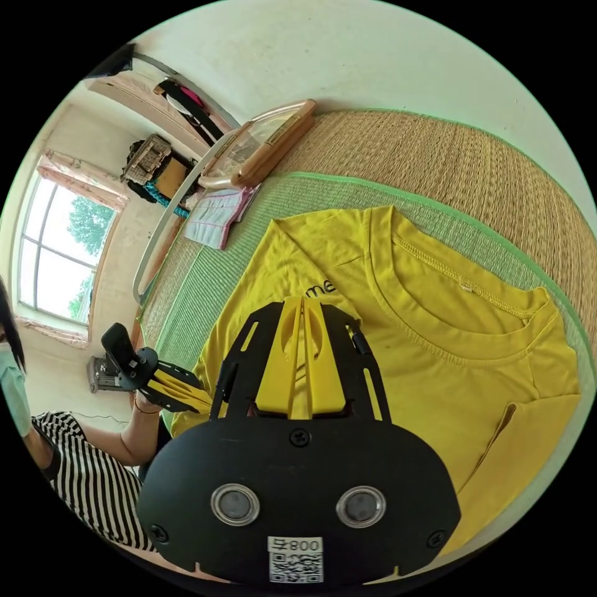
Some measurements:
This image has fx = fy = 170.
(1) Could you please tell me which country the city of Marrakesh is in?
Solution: Marrakesh is in Morocco.
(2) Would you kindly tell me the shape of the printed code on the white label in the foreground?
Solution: It is square.
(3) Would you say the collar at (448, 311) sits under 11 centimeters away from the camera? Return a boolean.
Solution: False
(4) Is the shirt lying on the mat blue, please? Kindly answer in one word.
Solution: No
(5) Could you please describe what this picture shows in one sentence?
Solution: A fisheye view shows a black and yellow gripper over a yellow shirt laid on woven mats, with a person in a striped top holding another gripper beside a room with a window.
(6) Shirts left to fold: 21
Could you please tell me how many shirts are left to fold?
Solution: 21 shirts
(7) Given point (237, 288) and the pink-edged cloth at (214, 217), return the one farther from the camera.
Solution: The pink-edged cloth at (214, 217).
